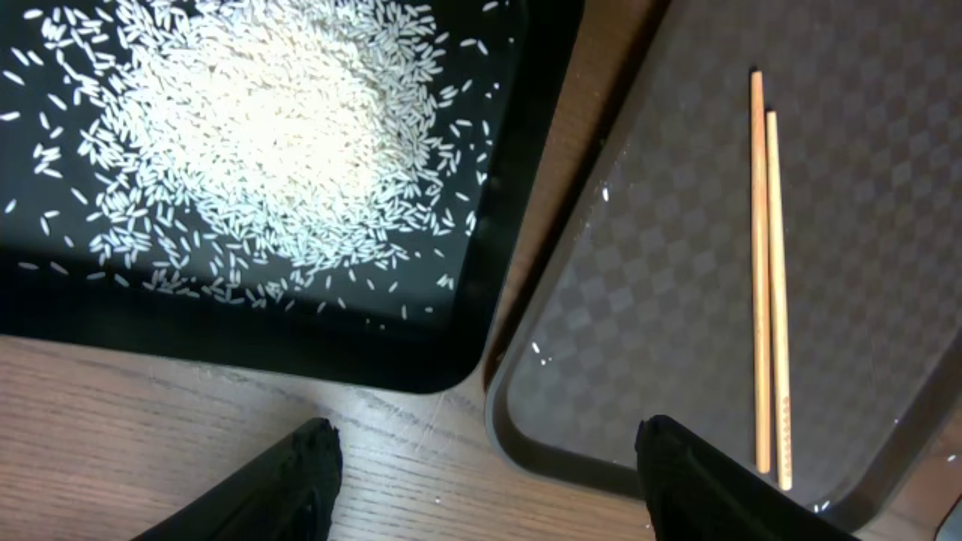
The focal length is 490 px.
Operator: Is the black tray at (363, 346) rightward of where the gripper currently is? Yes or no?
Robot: No.
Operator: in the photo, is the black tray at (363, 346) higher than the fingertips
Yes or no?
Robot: Yes.
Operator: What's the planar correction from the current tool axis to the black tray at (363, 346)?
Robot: The gripper should go 5.7 cm to the left and 6.1 cm down.
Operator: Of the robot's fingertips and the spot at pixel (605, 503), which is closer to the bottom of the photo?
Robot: The spot at pixel (605, 503) is closer to the bottom edge than the robot's fingertips.
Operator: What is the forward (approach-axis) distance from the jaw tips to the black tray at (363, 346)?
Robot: 12.0 cm ahead.
